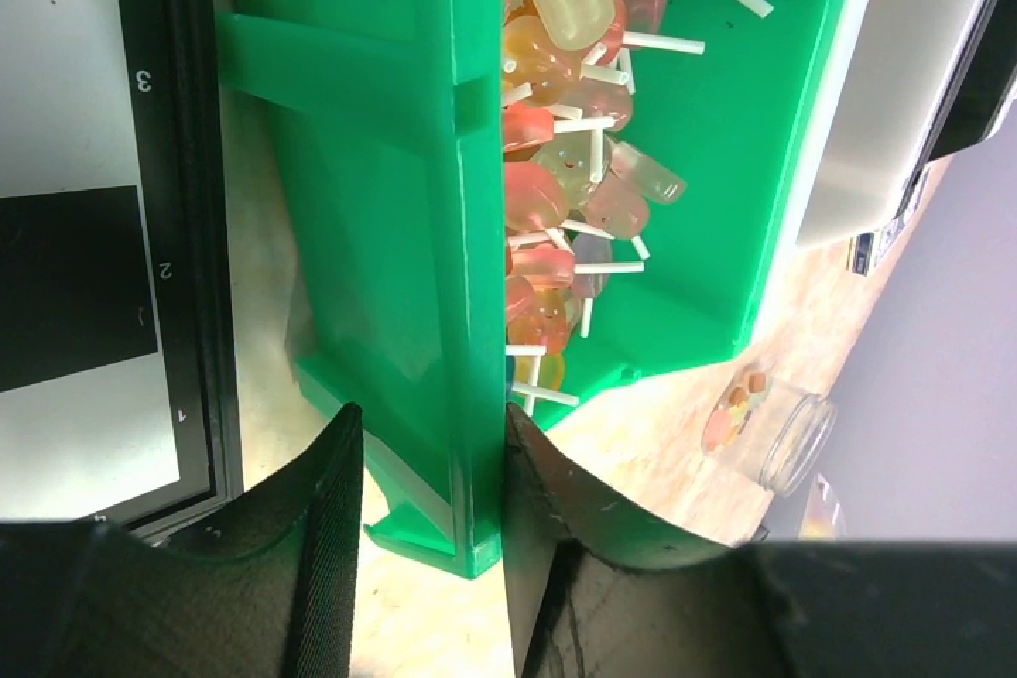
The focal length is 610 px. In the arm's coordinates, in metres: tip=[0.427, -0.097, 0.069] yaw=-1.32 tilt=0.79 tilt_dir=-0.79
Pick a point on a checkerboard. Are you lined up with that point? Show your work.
Checkerboard: pixel (6, 417)
Where the gripper would land, going straight down: (334, 350)
Offset right in the image ≈ -0.080 m
Offset up in the image ≈ 0.023 m (measured in the arm's xy plane; from this camera angle, the point appears below the landing spot)
Image right, in the arm's axes = (cos(yaw), sin(yaw)) = (cos(-1.32), sin(-1.32)) = (0.248, -0.969)
Image up, in the arm's axes = (-sin(yaw), cos(yaw)) = (0.969, 0.248)
Move = offset right × image right + offset up × image up = -0.080 × (0.248, -0.969) + 0.023 × (0.969, 0.248) = (0.002, 0.083) m
Goal = tip + move = (0.427, -0.097) + (0.002, 0.083) = (0.429, -0.014) m
Distance to move = √(0.002² + 0.083²) = 0.083 m
Lined up (within 0.02 m)? 0.083 ≥ 0.02, so no
